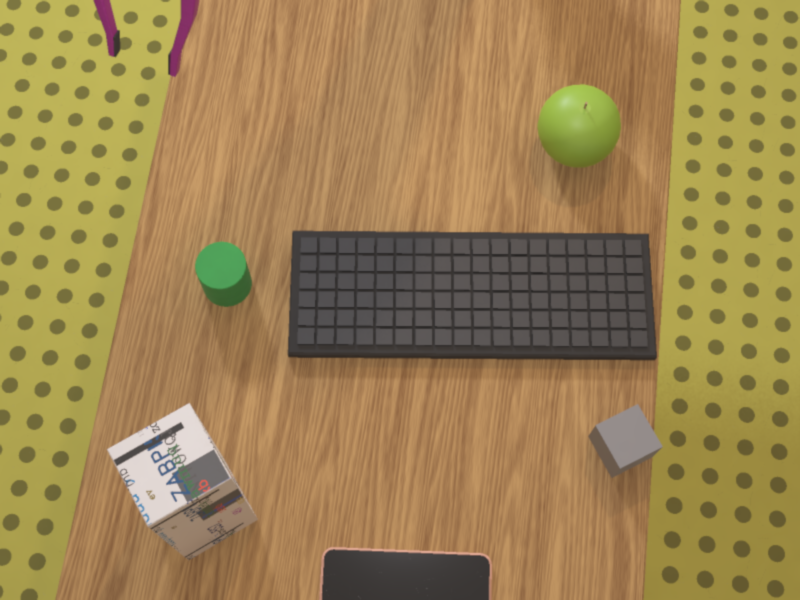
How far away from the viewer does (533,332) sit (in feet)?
3.858

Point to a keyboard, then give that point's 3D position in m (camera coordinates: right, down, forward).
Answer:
(471, 295), at (0.070, -0.004, 1.191)

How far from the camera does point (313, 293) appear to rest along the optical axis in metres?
1.188

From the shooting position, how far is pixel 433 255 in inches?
47.44

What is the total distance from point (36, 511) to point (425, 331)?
3.762ft

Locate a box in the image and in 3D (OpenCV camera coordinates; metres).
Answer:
(182,483), at (-0.169, 0.142, 0.940)

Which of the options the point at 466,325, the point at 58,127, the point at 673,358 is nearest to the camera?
the point at 466,325

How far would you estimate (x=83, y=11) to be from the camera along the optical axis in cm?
239.3

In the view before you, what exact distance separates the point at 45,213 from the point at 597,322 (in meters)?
1.378

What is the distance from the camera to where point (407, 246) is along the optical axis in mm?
1205

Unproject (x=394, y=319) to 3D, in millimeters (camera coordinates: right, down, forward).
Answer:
(-5, 19, 1182)

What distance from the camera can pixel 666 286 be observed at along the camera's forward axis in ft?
7.245

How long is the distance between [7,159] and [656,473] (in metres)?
1.325

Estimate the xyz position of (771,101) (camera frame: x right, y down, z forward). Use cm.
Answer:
(71.7, -38.3, 233.6)

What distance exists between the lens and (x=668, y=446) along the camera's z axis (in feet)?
6.921

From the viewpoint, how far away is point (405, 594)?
1101mm

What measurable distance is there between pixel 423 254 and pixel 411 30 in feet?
0.872

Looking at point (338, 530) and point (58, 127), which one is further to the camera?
point (58, 127)

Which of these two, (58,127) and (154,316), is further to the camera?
(58,127)
